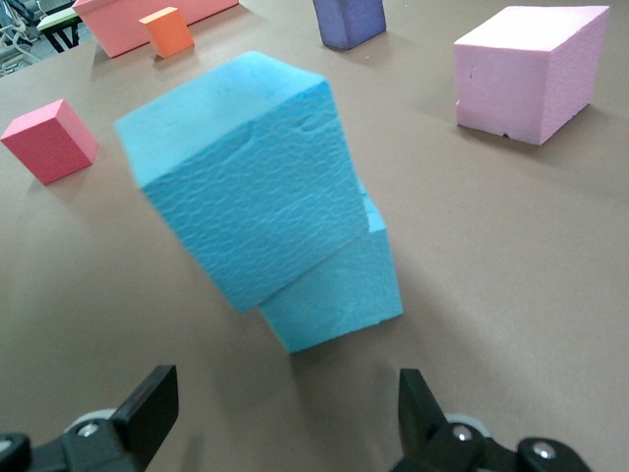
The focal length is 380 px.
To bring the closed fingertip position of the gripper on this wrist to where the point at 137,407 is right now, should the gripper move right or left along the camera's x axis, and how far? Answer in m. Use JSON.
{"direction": "left", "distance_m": 0.045}

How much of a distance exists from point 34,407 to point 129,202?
0.618 ft

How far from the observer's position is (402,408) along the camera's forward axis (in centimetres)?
14.1

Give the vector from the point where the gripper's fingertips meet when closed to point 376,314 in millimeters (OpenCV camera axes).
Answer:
(39, -23, 18)

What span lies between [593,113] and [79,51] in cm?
116.3

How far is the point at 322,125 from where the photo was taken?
0.11 meters

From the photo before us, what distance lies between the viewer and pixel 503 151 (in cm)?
25.3

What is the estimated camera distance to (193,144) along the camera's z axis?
107mm

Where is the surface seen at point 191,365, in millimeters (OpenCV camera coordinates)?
(-67, 68, 202)

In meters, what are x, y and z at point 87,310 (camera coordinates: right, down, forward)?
(-0.156, 0.050, 0.257)

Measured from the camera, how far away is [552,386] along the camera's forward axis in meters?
0.15

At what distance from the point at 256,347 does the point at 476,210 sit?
0.484 feet

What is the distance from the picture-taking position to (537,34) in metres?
0.22

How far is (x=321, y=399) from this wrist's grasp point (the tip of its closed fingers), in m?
0.02

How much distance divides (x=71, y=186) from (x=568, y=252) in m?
0.45

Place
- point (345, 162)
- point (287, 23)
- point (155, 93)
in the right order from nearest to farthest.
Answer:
point (345, 162), point (155, 93), point (287, 23)

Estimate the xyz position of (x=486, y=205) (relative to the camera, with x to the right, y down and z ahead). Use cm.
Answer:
(10.0, -1.9, 22.4)

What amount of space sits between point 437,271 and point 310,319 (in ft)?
0.24

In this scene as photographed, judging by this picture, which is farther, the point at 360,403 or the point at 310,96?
the point at 360,403

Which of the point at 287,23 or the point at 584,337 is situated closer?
the point at 584,337

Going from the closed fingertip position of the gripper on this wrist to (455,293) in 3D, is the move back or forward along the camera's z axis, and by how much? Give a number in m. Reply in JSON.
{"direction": "forward", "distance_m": 0.024}

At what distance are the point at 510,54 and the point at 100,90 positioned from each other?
664mm

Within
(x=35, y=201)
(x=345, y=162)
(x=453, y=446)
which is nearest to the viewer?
(x=453, y=446)

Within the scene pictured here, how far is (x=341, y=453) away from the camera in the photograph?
5.95 inches

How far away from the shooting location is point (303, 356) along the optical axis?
187mm

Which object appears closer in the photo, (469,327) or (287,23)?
(469,327)

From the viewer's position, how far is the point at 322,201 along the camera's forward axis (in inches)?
5.05
